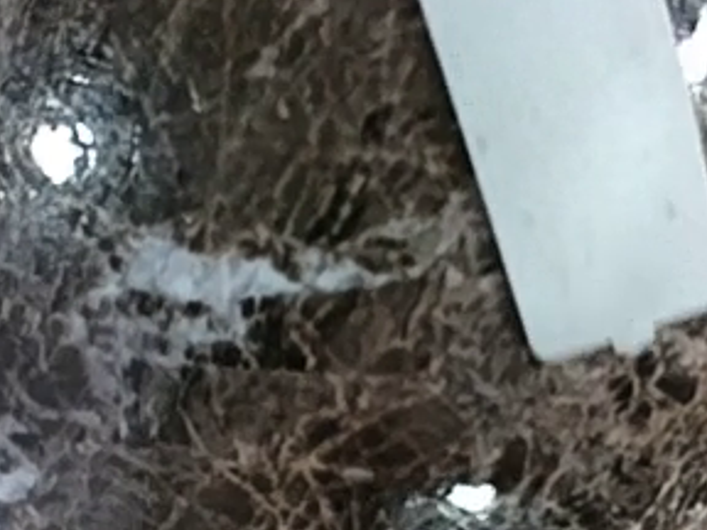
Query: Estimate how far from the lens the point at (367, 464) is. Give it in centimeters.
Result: Along the camera's viewing axis, the point at (367, 464) is 10.1 cm out.
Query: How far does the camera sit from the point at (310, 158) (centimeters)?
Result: From where the picture was taken, the point at (310, 158) is about 8.9 cm away.
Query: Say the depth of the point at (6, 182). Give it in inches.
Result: The point at (6, 182) is at a depth of 3.6 in.
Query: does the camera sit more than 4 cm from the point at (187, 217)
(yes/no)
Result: Yes.
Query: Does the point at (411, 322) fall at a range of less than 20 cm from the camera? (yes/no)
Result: Yes.
